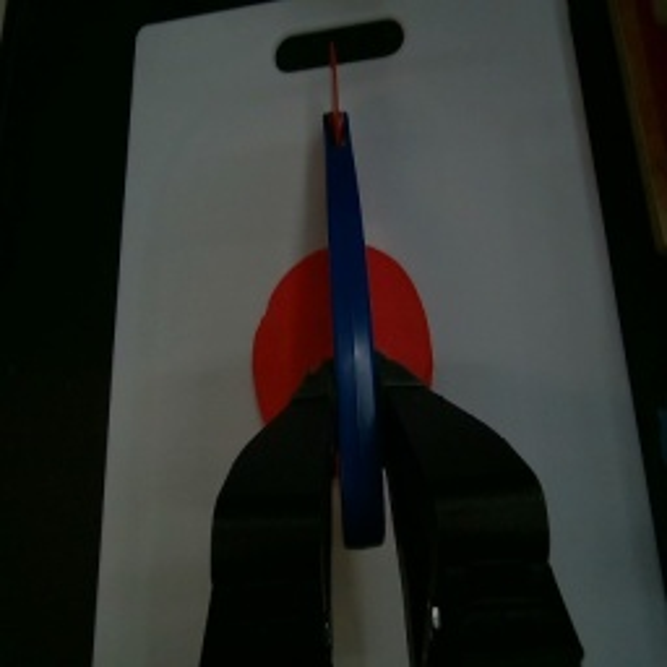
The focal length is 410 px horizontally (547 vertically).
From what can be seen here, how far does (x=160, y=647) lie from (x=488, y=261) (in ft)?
0.714

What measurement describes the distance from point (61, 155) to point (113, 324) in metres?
0.102

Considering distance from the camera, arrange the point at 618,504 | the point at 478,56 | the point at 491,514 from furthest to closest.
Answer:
1. the point at 478,56
2. the point at 618,504
3. the point at 491,514

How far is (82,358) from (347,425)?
18.8 centimetres

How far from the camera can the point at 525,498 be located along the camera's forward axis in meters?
0.073

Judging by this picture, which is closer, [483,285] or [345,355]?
[345,355]

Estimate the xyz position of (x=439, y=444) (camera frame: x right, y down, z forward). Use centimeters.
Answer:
(2.2, 1.8, 8.8)

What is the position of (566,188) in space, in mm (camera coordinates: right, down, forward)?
(126, -58, 221)

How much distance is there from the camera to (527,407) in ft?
0.651

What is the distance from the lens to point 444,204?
22.6cm

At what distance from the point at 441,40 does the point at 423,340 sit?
149 mm

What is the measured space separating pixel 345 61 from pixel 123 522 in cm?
23.5

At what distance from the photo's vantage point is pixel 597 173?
0.725ft

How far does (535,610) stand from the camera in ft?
0.222

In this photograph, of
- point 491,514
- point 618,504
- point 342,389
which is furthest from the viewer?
point 618,504

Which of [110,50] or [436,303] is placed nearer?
[436,303]

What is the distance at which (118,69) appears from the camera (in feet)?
0.896

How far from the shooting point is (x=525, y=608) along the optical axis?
2.68 inches

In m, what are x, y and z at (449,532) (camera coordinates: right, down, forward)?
(0.020, 0.027, 0.072)

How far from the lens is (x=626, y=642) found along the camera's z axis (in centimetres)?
17.4

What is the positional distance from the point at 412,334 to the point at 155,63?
220 mm

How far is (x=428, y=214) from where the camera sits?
0.226 m
